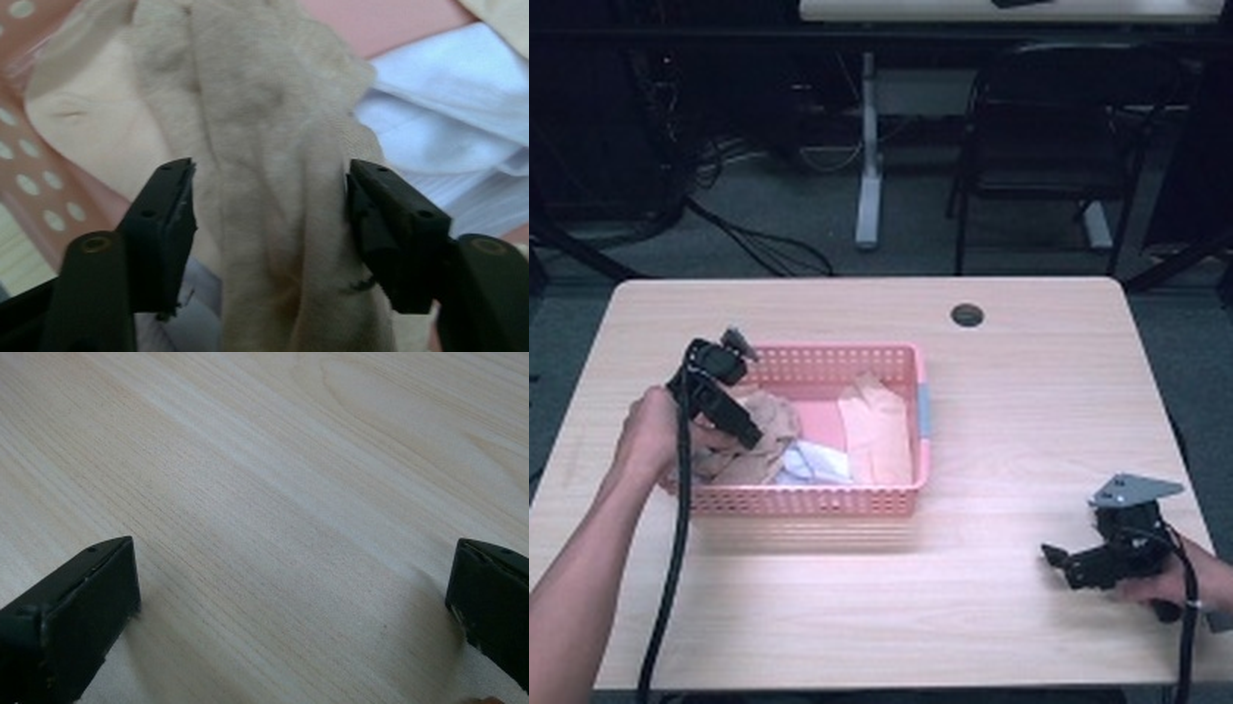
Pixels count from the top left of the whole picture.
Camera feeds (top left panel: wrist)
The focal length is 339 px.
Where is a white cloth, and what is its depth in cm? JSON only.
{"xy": [450, 128], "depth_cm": 13.4}
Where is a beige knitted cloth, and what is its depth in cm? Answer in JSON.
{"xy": [271, 122], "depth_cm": 10.4}
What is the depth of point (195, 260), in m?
0.137
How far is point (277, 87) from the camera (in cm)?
10.4
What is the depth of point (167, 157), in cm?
14.3
